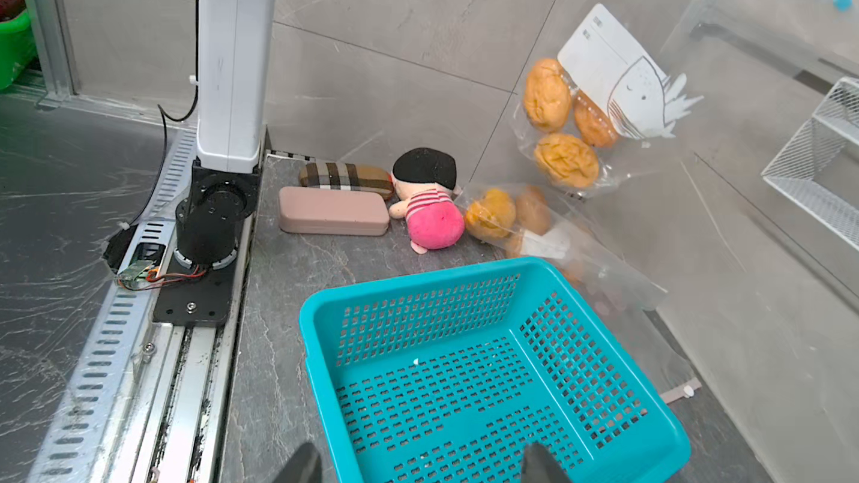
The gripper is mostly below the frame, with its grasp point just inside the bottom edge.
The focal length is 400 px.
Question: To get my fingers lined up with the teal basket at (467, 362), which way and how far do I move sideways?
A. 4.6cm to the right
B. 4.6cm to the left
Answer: A.

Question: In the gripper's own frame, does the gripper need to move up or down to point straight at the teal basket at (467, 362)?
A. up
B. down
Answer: B.

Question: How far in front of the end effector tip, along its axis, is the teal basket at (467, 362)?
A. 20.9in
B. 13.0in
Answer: B.

